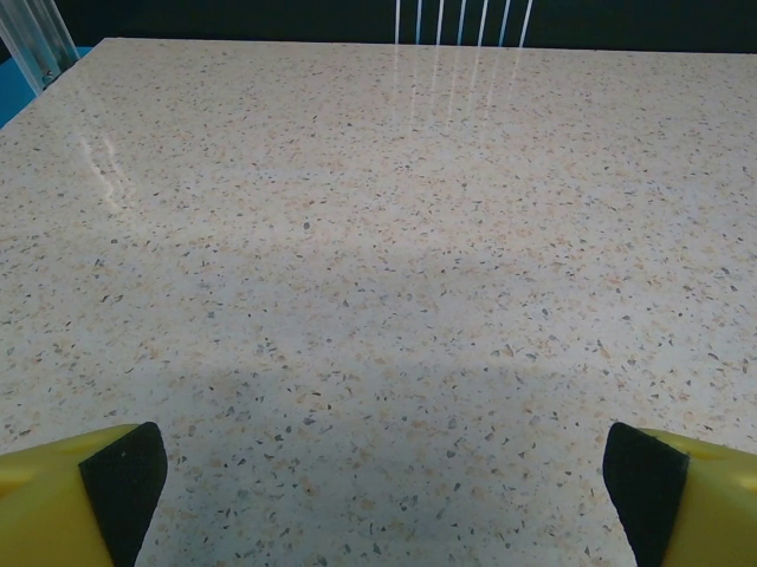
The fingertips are 7.1 cm off the tabletop.
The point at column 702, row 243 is 0.0 cm above the tabletop.
